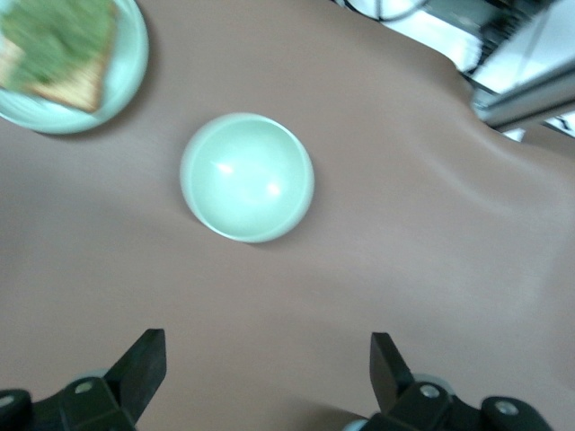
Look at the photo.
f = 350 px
Question: Please compute the straight-line distance between the spot at pixel column 281, row 83 and the spot at pixel column 482, row 33. Use m. Answer in JSON.
Answer: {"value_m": 0.260}

Question: Depth to the spot at pixel column 540, row 170, please. Use m. Answer in JSON.
Answer: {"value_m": 0.465}

Question: What's the distance to the spot at pixel column 334, row 157 from the camera position, in m? Answer in JSON.
Answer: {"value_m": 0.437}

Question: camera to the spot at pixel column 247, row 191 distance pls
Use m. Answer in JSON.
Answer: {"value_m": 0.413}

Question: Depth of the spot at pixel column 447, row 367 from the viewer, in m? Answer in JSON.
Answer: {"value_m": 0.458}

